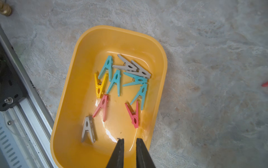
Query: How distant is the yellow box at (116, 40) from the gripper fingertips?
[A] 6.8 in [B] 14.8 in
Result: A
